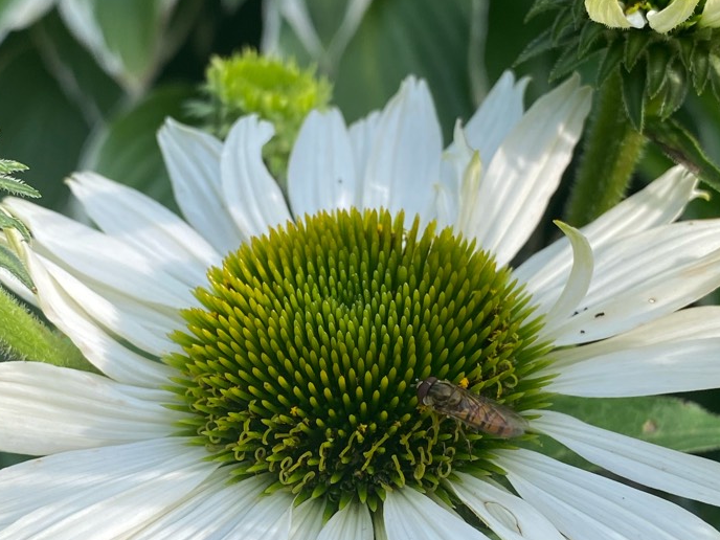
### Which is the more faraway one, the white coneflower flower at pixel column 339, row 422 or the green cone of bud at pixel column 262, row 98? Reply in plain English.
That would be the green cone of bud.

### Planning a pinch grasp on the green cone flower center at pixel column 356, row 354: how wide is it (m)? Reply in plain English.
Approximately 0.041 meters.

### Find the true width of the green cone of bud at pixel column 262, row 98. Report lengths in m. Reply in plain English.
About 0.017 meters.

